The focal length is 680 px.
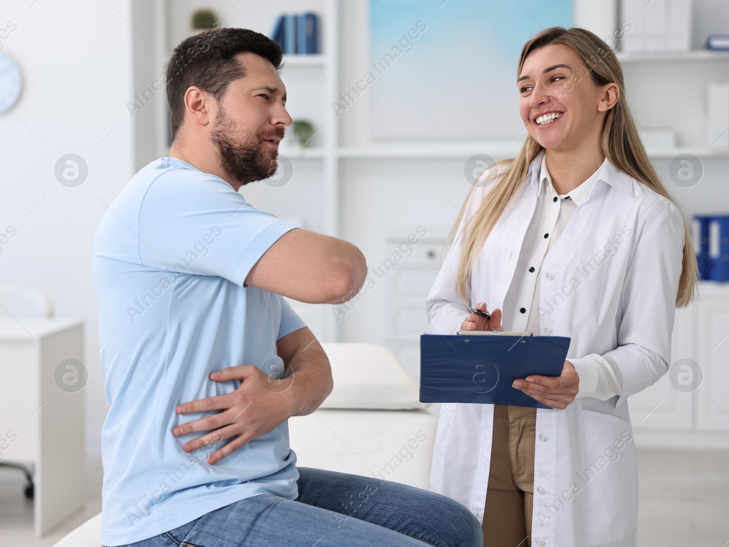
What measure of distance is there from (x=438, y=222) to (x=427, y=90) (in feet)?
2.27

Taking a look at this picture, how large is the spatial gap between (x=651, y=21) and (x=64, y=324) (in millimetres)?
2933

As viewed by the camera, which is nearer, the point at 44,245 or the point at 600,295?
the point at 600,295

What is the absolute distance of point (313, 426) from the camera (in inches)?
84.6

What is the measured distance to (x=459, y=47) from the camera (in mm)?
3488

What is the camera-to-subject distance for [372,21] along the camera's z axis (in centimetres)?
354

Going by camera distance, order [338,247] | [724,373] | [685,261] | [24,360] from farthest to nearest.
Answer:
[724,373]
[24,360]
[685,261]
[338,247]

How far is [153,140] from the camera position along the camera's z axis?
3.66 m

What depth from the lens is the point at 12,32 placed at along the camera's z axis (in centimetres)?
343

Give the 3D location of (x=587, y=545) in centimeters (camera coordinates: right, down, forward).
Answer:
(42, 51, 127)

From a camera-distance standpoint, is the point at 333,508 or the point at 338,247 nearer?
the point at 338,247

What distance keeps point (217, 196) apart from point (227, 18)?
3.05 metres

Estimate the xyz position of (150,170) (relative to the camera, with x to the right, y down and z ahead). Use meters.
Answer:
(-0.32, -0.15, 1.02)

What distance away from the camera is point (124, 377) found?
0.99 m

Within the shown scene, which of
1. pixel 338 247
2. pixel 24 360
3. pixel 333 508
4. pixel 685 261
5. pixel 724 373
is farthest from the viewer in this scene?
pixel 724 373

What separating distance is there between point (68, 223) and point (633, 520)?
9.92 ft

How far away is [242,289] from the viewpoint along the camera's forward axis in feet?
3.29

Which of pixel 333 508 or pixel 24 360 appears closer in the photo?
pixel 333 508

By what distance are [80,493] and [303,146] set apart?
194cm

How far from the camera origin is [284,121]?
1132mm

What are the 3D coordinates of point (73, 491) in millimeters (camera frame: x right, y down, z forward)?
(-1105, 827, 2597)

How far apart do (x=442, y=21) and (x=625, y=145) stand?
2350mm

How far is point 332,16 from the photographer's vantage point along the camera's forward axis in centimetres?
350
